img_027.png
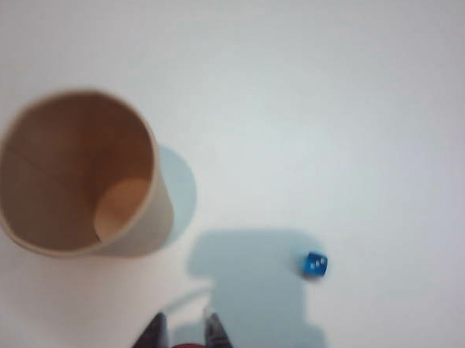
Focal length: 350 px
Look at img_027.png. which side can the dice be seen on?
Right.
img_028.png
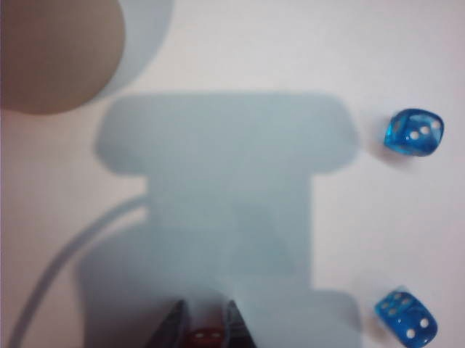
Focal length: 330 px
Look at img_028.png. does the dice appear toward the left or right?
Right.
